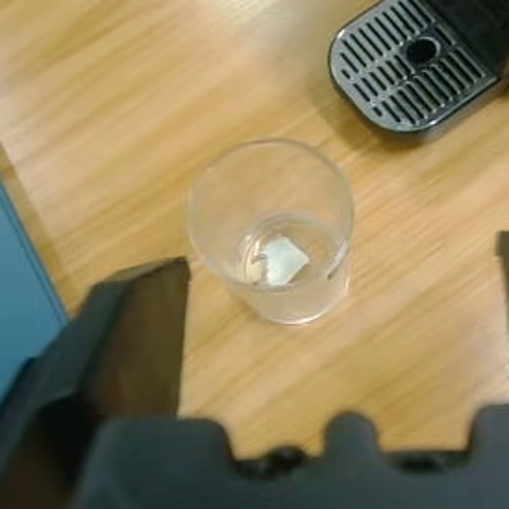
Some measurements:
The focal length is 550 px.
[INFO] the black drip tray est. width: 8.3 centimetres
